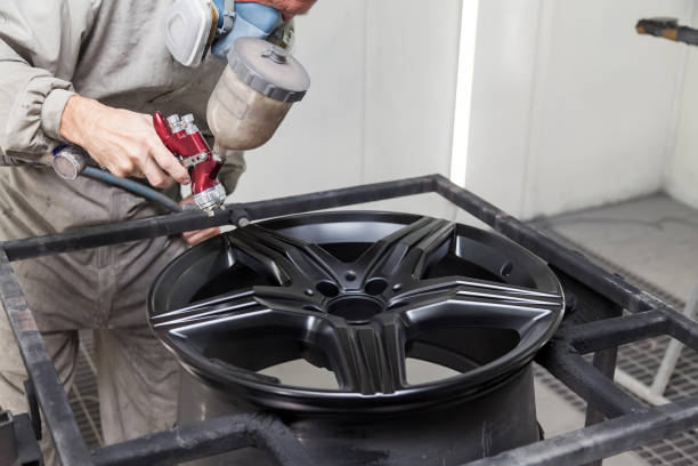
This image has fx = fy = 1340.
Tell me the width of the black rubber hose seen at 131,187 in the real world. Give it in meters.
About 0.014 meters.
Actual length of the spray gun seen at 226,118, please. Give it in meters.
It's about 0.298 meters long.
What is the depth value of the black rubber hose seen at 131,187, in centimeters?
Its depth is about 185.4 centimeters.
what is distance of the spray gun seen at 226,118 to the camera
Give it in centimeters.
Approximately 152.9 centimeters.
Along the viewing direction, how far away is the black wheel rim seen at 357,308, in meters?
The depth is 1.602 meters.
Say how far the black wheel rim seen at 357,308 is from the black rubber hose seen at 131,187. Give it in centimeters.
Best guess: 42.9 centimeters.
